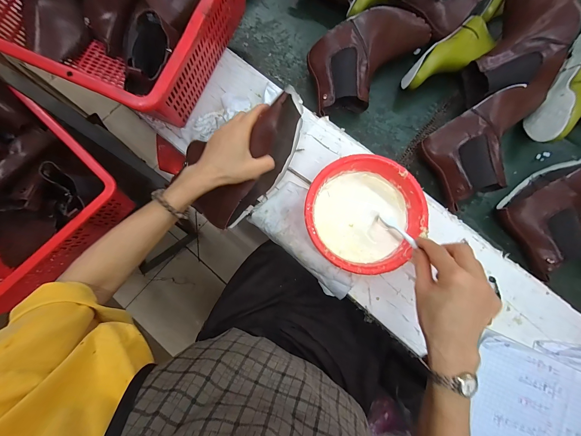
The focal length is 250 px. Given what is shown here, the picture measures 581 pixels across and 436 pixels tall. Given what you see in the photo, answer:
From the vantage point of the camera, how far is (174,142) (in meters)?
0.514

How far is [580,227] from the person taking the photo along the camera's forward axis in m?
0.442

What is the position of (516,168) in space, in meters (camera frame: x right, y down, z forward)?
(0.473, -0.104, 0.528)

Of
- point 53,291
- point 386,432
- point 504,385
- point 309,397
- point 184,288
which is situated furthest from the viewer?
point 184,288

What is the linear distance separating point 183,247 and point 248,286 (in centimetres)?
83.3

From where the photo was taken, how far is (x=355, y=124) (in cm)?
54.5

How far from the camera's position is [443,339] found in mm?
279

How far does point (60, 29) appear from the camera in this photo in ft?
1.787

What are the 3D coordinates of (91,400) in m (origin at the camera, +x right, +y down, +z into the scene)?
(-0.166, 0.152, 0.211)

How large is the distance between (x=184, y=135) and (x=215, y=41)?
185mm

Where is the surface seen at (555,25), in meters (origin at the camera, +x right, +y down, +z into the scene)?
(0.484, -0.351, 0.461)

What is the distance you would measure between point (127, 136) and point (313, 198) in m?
1.460

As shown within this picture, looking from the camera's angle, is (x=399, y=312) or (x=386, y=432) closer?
(x=399, y=312)

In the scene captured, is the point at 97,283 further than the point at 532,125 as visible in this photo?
No

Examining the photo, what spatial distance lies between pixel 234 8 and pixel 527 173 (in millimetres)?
680

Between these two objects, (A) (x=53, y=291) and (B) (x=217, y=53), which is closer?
(A) (x=53, y=291)

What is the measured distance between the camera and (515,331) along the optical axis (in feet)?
1.458

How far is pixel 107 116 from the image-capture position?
132.7 centimetres

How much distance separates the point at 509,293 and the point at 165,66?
0.682 m

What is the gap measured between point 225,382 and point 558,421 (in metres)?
0.550

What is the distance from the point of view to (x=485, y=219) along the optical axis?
0.508 metres

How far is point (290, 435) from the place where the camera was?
0.196 meters

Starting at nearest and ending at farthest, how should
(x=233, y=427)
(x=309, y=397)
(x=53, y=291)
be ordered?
1. (x=233, y=427)
2. (x=309, y=397)
3. (x=53, y=291)
